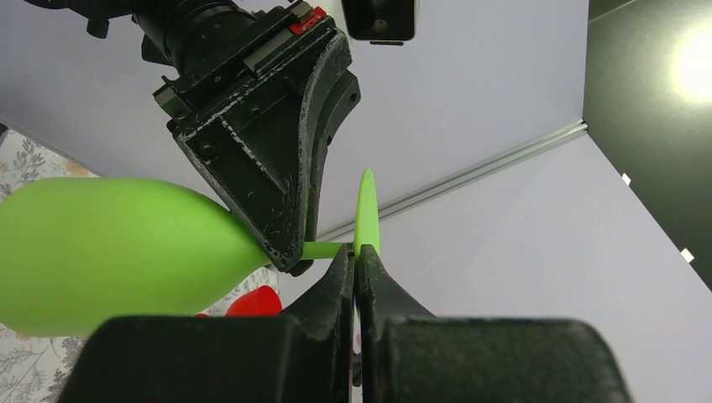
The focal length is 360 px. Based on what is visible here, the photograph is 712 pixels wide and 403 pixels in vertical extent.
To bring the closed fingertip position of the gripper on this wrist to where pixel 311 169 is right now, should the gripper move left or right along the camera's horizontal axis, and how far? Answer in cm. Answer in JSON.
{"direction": "left", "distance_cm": 2.5}

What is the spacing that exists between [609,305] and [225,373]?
89.5 cm

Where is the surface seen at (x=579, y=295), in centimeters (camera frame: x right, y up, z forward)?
(46.5, -19.1, 76.0)

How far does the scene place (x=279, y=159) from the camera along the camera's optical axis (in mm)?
177

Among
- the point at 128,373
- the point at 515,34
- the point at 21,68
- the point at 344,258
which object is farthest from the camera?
the point at 515,34

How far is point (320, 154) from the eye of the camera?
0.200 m

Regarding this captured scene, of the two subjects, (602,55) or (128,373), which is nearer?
(128,373)

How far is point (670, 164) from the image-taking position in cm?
94.2

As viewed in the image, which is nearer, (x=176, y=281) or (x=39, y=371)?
(x=176, y=281)

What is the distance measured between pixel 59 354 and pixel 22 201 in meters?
0.471

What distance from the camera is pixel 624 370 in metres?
0.674

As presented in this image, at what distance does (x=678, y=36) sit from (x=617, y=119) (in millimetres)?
224

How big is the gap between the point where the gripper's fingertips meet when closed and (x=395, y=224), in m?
0.865

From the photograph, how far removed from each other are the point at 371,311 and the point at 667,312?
0.873 m

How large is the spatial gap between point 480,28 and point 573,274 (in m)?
0.548

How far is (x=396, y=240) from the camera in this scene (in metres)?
0.987

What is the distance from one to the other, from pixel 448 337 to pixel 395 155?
2.770 ft

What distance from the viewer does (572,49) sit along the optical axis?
72.3 cm

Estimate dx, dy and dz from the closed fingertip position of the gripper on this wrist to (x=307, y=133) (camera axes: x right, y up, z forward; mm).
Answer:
(-25, 54, 29)

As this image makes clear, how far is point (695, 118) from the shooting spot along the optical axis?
2.817 ft

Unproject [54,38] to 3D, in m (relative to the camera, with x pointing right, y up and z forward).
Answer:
(-0.425, 0.234, 0.502)

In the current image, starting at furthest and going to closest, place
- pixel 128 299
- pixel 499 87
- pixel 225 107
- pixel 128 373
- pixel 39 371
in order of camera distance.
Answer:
pixel 499 87 > pixel 39 371 > pixel 225 107 > pixel 128 299 > pixel 128 373

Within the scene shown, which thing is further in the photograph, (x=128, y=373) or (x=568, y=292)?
(x=568, y=292)

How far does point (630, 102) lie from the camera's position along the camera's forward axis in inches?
37.46

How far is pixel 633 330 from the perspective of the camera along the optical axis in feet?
2.293

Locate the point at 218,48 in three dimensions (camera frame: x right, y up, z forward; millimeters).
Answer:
(-75, 84, 193)

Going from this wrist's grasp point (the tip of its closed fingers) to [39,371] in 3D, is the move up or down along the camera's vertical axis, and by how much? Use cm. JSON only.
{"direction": "down", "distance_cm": 19.2}
